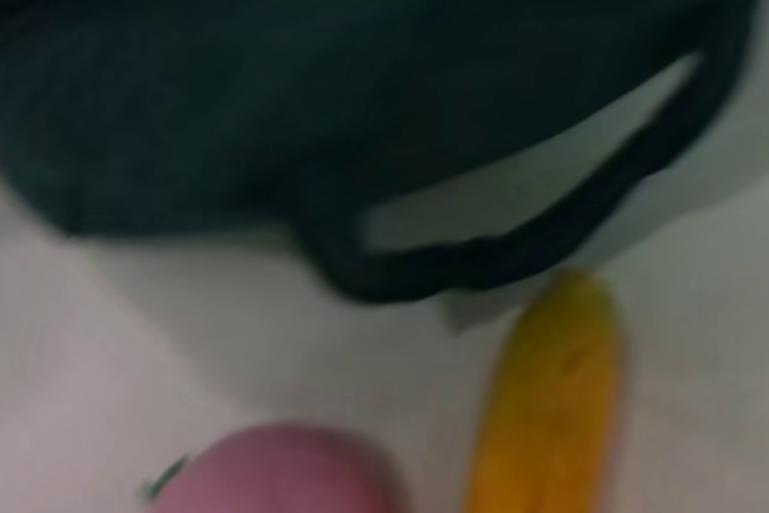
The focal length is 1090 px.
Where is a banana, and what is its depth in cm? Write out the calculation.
Pixel: (545, 428)
Edge pixels: (484, 406), (613, 429)
Size in pixels = √((613 − 484)² + (429 − 406)²) = 131 px
Real size ≈ 3.6 cm
Distance from the camera = focal length × real size / size in pixels = 1090 × 3.6 / 131 = 30.0 cm
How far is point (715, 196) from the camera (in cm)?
35.2
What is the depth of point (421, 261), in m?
0.293
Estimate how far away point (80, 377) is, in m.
0.327
